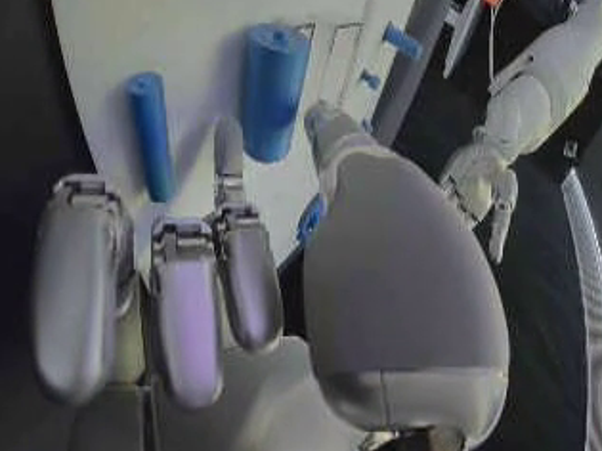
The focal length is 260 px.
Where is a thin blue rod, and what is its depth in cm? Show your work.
Pixel: (150, 134)
Endpoints: (142, 73), (157, 204)
Apparent size = sqrt((157 - 142)^2 + (204 - 73)^2) = 132 px
Physical size: about 5.0 cm
Distance = focal length * physical size / apparent size = 260 * 5.0 / 132 = 9.8 cm
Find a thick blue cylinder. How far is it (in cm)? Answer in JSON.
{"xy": [274, 90], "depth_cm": 12.4}
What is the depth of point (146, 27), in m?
0.084
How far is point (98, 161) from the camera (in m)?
0.093
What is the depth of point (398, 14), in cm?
26.9
